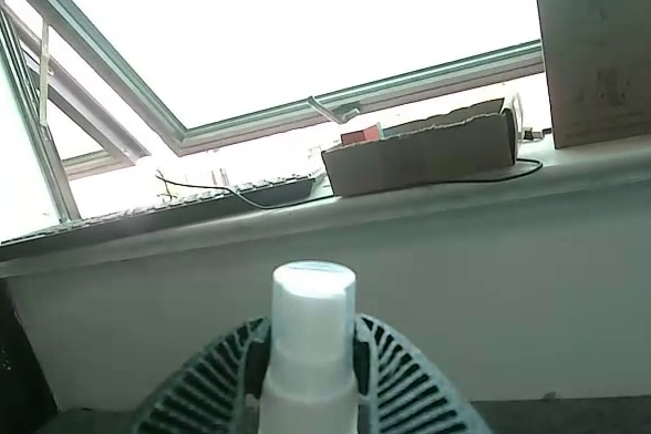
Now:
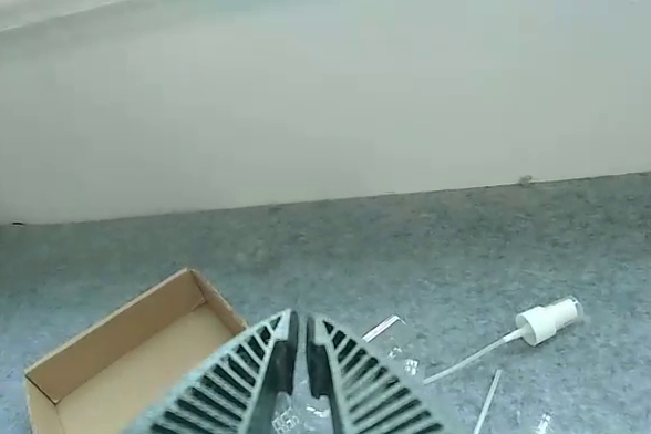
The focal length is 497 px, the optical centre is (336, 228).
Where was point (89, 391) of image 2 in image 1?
out of view
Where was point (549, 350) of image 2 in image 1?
out of view
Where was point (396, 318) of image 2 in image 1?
out of view
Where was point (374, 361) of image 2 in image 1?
on the gripper
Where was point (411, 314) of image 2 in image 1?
out of view
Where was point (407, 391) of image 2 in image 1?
on the gripper
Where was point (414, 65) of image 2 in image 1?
[446, 295]
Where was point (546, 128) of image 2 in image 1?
[562, 352]
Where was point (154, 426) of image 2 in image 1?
on the gripper
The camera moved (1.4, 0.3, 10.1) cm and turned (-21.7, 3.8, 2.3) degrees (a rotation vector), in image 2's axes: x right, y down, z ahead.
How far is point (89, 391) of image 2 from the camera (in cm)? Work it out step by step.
Same point in image 1: out of view, so can't triangulate
Depth: about 41.5 cm
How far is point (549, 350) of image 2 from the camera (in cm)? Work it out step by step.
Same point in image 1: out of view, so can't triangulate
Depth: about 33.9 cm
